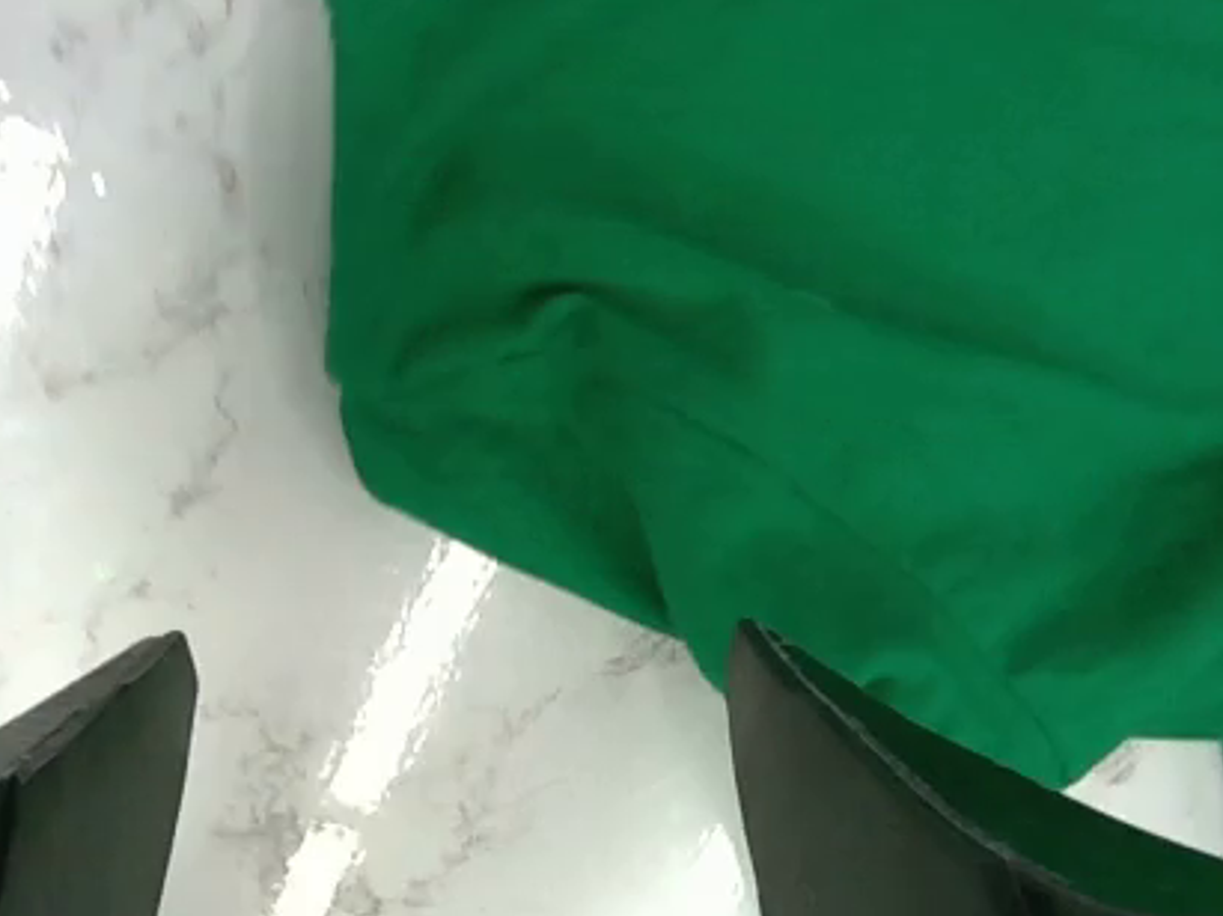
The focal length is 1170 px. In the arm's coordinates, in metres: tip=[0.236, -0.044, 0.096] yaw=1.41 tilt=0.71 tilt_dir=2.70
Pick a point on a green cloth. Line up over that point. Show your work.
Green cloth: pixel (870, 200)
Where the gripper would land: (357, 530)
Offset right in the image: about 0.102 m
Offset up in the image: about 0.063 m
Image right, in the arm's axes = (cos(yaw), sin(yaw)) = (cos(1.41), sin(1.41)) = (0.160, 0.987)
Image up, in the arm's axes = (-sin(yaw), cos(yaw)) = (-0.987, 0.160)
Move = offset right * image right + offset up * image up = 0.102 * (0.160, 0.987) + 0.063 * (-0.987, 0.160) = (-0.046, 0.111) m
Target = tip + move = (0.236, -0.044) + (-0.046, 0.111) = (0.190, 0.067) m
Distance to move = sqrt((-0.046)^2 + 0.111^2) = 0.120 m
Lined up before moving (within 0.02 m)? 0.120 >= 0.02, so no
